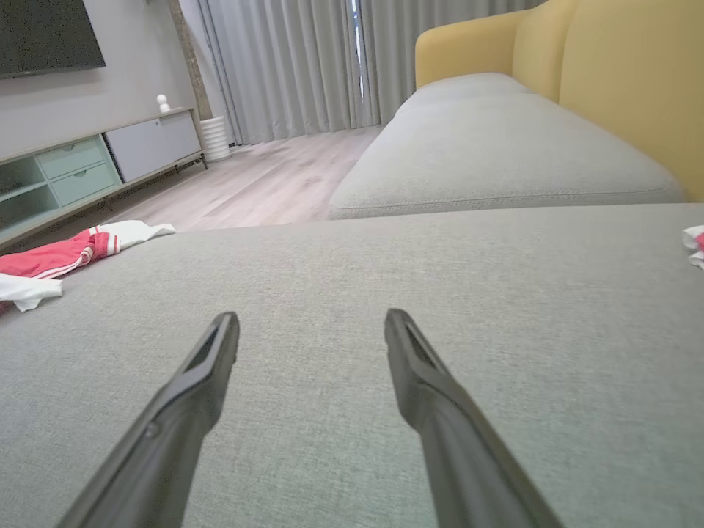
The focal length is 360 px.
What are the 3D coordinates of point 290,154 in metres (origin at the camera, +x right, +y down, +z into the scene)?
(-0.521, -0.909, 3.039)

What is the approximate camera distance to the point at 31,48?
74.36 inches

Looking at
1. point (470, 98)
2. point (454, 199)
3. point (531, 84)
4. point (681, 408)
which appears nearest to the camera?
point (681, 408)

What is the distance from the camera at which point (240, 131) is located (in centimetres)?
393.0

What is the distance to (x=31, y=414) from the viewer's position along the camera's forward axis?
224mm

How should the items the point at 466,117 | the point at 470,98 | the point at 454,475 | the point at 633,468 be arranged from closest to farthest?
the point at 454,475
the point at 633,468
the point at 466,117
the point at 470,98

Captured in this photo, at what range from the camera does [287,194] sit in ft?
6.536

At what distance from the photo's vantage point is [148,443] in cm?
5.9

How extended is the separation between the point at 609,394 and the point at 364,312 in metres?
0.148

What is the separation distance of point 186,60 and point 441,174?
10.731ft

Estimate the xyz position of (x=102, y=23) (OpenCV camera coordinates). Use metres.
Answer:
(-1.761, -1.714, 2.428)

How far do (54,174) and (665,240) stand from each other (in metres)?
2.412

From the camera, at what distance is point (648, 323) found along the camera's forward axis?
233mm

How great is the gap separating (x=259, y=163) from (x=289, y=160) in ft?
0.915

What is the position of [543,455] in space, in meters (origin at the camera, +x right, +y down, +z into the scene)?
(0.087, 0.088, 0.169)

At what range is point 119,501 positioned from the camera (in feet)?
0.161

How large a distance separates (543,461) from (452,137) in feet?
2.516

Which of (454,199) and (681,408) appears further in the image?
(454,199)

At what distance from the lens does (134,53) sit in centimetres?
270.7

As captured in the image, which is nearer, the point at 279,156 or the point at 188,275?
the point at 188,275

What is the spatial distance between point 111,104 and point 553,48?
2.719 meters

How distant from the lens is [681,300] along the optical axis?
9.77 inches

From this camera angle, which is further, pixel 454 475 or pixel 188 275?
pixel 188 275
